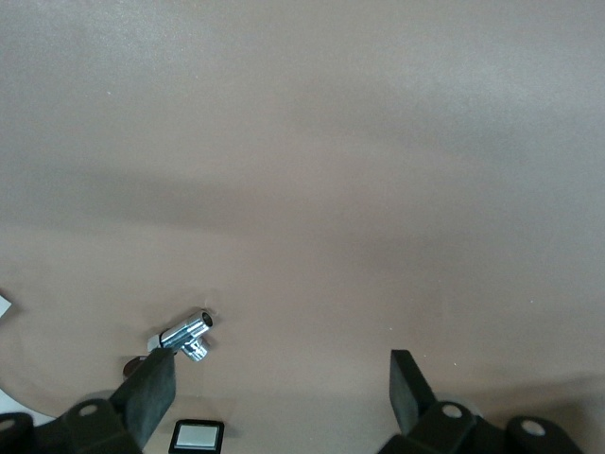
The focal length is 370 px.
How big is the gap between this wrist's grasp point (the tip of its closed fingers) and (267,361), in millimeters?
204

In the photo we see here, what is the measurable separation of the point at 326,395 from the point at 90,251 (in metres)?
0.264

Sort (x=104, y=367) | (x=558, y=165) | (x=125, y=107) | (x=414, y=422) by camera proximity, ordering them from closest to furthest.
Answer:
(x=414, y=422) → (x=125, y=107) → (x=558, y=165) → (x=104, y=367)

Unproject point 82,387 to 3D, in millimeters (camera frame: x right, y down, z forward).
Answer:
(-219, 153, 356)

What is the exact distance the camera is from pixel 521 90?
266mm

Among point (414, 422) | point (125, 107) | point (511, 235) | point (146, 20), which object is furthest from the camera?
point (511, 235)

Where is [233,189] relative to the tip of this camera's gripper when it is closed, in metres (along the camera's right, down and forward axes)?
(-0.046, -0.094, 0.121)

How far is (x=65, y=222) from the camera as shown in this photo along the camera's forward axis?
288mm

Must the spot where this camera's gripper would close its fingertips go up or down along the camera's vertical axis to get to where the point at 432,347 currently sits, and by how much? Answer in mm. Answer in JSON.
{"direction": "down", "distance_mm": 53}

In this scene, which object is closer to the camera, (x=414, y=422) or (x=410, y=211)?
(x=414, y=422)

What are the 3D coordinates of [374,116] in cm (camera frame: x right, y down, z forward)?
(5.1, -8.4, 26.8)

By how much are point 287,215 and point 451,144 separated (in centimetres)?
13.8

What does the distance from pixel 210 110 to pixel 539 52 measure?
236 millimetres

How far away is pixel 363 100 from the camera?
0.263 m

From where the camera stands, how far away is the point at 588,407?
1.338ft

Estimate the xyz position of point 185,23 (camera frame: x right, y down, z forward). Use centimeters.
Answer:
(-7.9, -13.6, 23.8)

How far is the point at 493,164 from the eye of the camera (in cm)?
28.8

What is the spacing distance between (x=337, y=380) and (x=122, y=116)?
1.002 feet

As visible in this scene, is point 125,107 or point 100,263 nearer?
point 125,107

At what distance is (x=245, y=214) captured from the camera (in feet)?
0.962

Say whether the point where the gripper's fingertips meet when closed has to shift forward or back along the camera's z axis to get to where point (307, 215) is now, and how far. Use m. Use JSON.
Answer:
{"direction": "forward", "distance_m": 0.132}

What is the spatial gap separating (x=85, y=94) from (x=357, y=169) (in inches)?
7.93

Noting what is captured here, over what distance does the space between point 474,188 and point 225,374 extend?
11.19 inches

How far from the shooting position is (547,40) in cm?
25.3

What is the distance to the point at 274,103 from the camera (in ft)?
0.856

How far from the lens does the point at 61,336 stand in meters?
0.331
